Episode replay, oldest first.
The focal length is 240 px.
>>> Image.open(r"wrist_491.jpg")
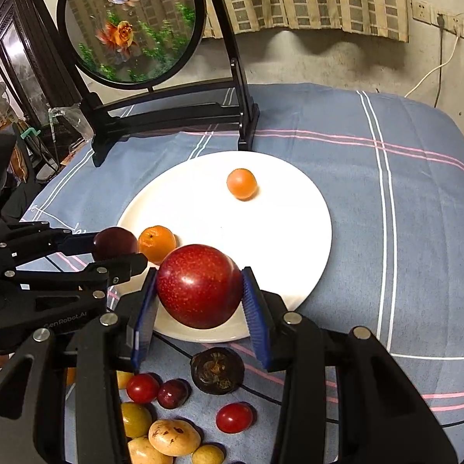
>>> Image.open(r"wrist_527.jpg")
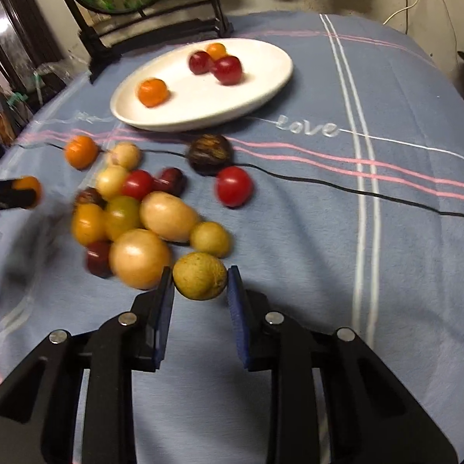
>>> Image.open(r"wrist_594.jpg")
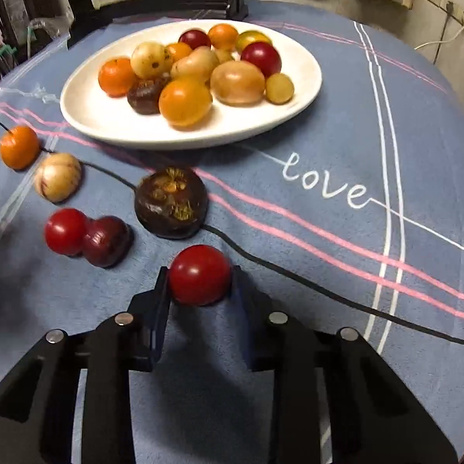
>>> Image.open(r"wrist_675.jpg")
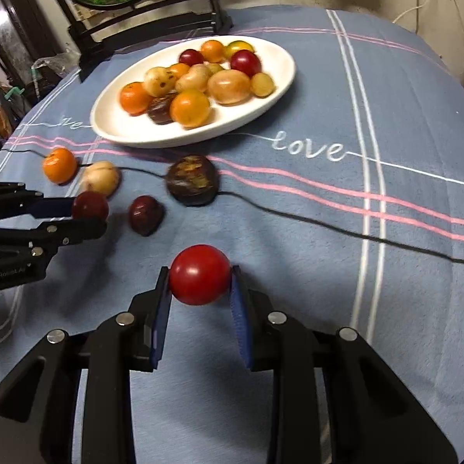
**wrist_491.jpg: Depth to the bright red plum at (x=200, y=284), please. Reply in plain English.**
Around 9.6 cm.

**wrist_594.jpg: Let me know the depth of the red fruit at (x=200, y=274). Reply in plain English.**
Around 10.5 cm.

